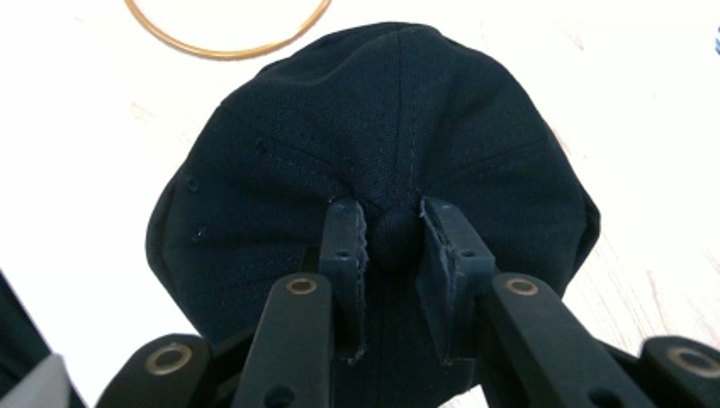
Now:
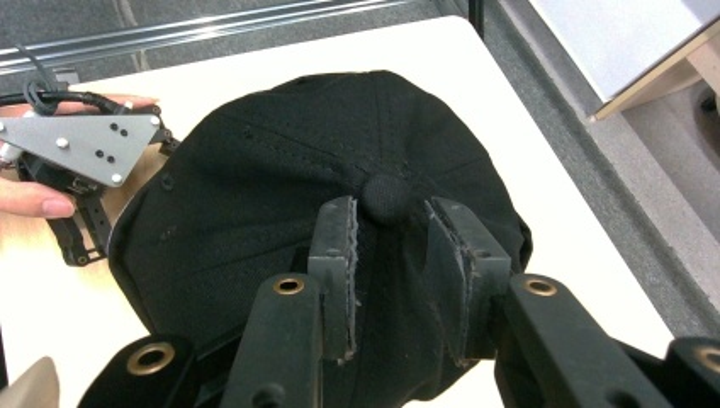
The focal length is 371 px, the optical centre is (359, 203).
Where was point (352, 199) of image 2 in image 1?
moved
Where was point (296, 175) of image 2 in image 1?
moved
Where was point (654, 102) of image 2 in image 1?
out of view
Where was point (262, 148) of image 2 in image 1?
moved
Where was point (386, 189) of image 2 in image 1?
moved
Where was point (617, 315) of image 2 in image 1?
out of view
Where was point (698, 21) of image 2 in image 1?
out of view
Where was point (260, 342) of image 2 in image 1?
on the gripper
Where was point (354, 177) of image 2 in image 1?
moved
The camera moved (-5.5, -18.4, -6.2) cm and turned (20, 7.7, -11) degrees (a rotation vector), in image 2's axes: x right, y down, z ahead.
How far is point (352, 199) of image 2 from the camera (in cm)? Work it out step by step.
Same point in image 1: it moved, so can't triangulate
Depth ≈ 10.6 cm
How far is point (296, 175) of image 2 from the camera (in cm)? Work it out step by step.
Same point in image 1: it moved, so can't triangulate
Depth ≈ 11.4 cm
